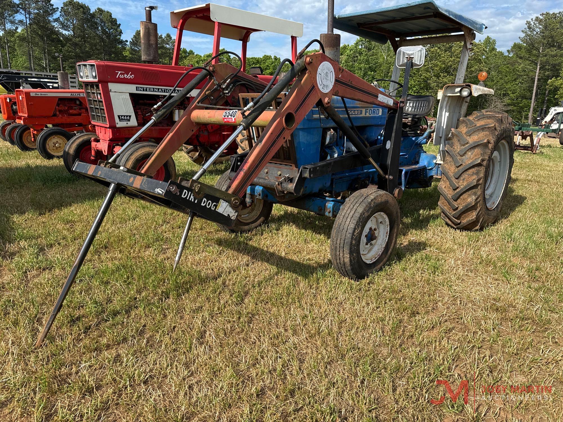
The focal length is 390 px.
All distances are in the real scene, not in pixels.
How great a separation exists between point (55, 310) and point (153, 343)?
2.09 ft

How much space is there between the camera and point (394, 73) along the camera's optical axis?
5.42 meters

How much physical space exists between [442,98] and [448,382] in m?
3.55

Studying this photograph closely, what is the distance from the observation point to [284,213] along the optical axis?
4957 millimetres

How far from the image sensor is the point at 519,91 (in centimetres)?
4047

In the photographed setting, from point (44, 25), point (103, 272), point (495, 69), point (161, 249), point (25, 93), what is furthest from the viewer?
point (44, 25)

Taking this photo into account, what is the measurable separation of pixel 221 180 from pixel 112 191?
1.56 meters

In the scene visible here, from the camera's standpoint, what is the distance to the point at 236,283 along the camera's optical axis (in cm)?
313

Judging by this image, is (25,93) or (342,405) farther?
(25,93)

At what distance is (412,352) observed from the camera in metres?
2.35

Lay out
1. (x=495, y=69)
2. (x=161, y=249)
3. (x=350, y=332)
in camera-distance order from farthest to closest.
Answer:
(x=495, y=69) > (x=161, y=249) > (x=350, y=332)

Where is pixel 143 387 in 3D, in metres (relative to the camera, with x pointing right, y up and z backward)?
(-0.74, -0.94, -2.06)

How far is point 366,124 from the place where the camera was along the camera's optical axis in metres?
4.03

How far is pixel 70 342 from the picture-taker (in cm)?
238

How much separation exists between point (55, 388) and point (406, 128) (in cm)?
455

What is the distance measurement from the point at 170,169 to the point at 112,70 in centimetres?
163

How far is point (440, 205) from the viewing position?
13.4ft

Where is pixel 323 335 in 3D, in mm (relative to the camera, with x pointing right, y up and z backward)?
(275, -810, -2506)

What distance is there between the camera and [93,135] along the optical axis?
6465 millimetres

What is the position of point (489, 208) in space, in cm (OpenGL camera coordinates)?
(248, 3, -460)

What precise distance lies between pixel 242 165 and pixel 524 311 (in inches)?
90.5

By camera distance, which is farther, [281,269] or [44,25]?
[44,25]

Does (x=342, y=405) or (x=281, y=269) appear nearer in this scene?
(x=342, y=405)
